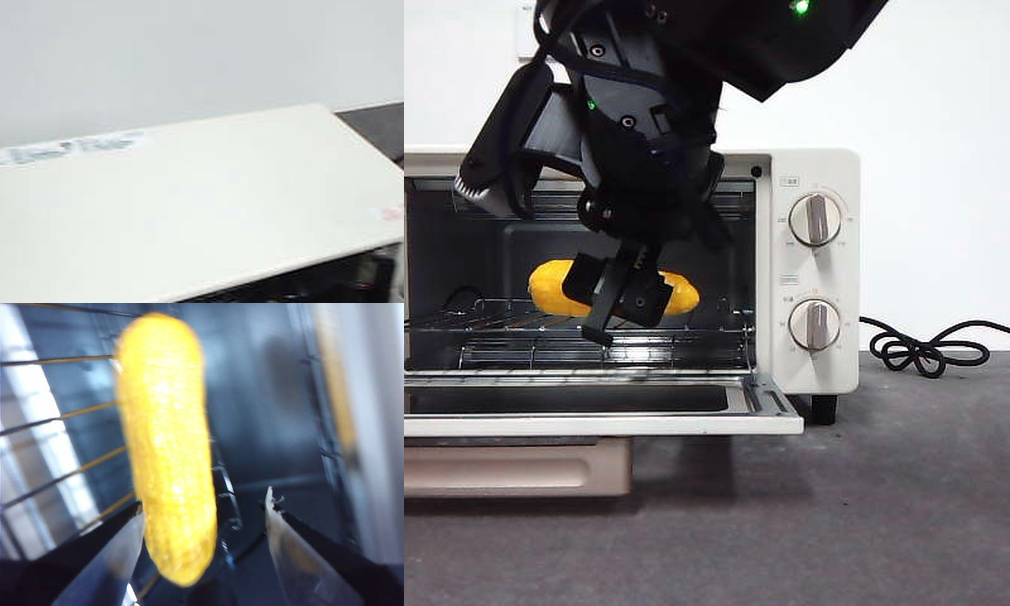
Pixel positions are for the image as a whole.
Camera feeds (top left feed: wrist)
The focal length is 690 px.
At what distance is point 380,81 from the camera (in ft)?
3.480

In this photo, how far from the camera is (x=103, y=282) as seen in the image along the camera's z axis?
40.7 centimetres

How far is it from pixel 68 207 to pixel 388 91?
0.730 metres

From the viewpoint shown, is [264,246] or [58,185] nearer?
[264,246]

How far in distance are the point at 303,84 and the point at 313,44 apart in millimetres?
60

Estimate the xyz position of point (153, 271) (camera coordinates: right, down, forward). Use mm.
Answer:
(-30, 74, 418)

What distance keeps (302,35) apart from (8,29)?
392 mm

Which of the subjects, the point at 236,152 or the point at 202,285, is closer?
the point at 202,285

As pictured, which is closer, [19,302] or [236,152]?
[19,302]

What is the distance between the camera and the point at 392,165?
55.2 centimetres

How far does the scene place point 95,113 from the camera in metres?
0.897

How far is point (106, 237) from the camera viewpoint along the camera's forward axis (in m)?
0.444

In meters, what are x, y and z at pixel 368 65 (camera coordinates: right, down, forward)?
(0.250, -0.128, 1.035)

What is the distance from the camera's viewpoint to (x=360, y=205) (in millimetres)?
500

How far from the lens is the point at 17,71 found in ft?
2.722

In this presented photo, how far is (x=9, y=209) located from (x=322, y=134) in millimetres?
269

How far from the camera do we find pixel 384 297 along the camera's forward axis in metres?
0.489
